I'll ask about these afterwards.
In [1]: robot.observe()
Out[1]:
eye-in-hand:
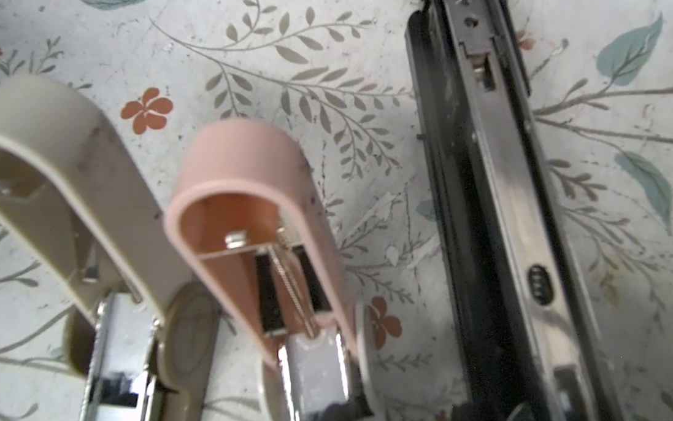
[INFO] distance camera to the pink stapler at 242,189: 6.5 cm
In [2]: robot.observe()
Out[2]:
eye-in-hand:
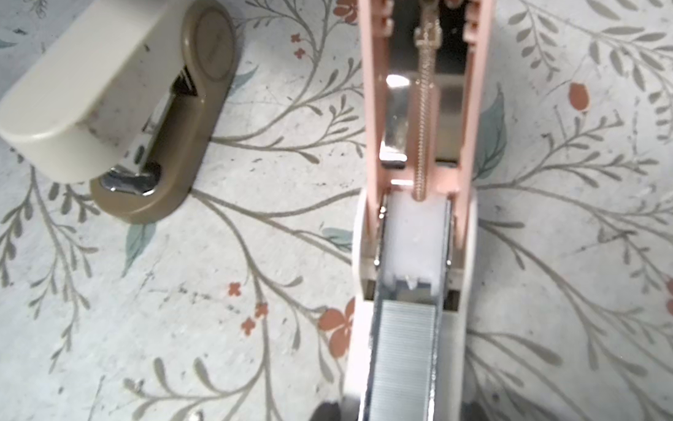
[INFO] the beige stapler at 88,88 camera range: 10.5 cm
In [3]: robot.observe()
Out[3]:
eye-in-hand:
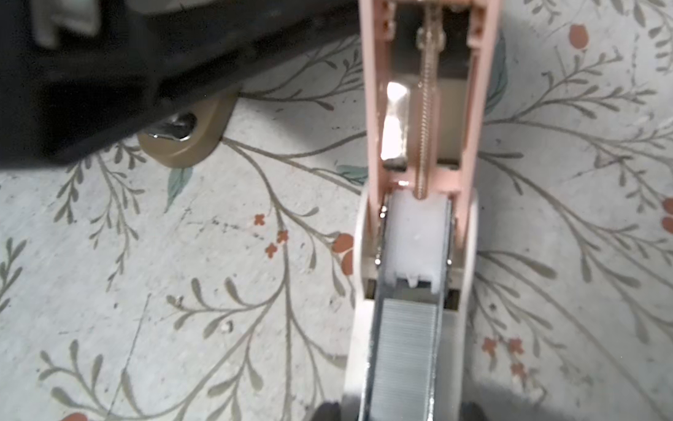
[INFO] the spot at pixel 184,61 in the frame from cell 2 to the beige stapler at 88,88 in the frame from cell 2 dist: 2.9 cm
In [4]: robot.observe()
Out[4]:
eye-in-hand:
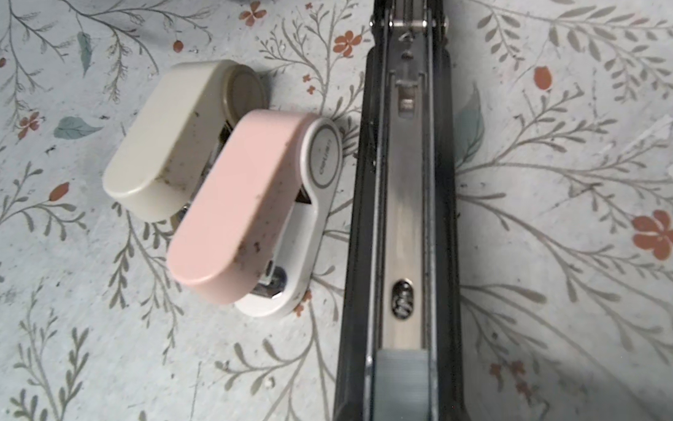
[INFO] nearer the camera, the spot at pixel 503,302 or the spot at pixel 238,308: the spot at pixel 503,302
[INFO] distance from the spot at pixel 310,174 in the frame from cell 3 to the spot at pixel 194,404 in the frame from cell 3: 6.7 cm
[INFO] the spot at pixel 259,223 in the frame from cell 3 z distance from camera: 13.3 cm
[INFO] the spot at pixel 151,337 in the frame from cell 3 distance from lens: 13.2 cm
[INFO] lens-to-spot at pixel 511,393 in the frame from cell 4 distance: 11.2 cm
